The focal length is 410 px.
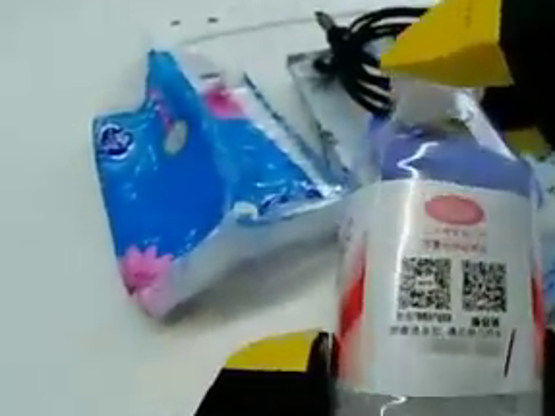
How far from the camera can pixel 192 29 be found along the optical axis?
31.5cm

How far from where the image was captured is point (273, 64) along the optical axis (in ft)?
0.90

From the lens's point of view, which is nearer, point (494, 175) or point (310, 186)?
point (494, 175)

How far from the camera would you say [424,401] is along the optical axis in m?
0.08

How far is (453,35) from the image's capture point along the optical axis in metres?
0.10

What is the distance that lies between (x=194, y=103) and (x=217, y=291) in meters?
0.09

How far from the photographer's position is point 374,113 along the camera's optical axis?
0.22m

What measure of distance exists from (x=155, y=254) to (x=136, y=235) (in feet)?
0.06

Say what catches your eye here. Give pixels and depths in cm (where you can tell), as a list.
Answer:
- clear plastic bottle (439,324)
- blue tissue pack (198,175): 18.2 cm
- white table (12,51)

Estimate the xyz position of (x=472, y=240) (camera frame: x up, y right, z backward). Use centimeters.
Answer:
(-0.8, 4.4, -8.7)

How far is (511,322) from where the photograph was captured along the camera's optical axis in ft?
0.26

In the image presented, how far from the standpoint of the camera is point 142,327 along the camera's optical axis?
160mm

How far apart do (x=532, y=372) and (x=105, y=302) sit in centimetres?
16.2

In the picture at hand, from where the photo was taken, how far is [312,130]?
22.0cm

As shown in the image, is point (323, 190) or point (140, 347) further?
point (323, 190)

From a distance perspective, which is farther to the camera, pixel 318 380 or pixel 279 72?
pixel 279 72

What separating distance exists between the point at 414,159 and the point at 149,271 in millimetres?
119

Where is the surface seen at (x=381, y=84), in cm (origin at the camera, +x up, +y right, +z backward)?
(7.0, 5.8, -22.0)
